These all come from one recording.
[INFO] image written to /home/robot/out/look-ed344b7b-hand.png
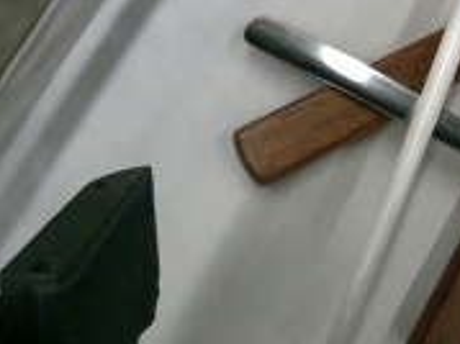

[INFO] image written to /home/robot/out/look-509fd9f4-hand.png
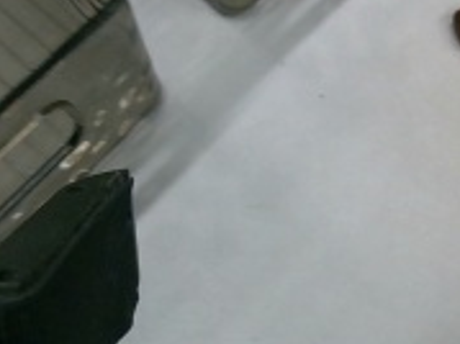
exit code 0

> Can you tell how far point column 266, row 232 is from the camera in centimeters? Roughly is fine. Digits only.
21
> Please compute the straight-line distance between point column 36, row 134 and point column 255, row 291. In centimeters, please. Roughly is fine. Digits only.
9
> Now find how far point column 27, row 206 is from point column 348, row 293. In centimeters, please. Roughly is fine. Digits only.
11
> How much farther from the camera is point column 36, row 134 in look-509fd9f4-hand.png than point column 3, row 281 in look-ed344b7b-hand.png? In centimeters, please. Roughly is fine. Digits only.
10
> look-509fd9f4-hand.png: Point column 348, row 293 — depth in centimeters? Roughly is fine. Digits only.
20
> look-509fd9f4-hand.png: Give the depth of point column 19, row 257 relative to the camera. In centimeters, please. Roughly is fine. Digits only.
7
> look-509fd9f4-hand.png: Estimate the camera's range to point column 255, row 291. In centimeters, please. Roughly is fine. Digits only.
20
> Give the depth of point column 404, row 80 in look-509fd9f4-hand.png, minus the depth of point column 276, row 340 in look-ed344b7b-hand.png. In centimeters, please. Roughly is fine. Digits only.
7
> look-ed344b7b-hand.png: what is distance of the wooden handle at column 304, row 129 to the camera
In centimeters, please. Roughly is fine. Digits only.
14
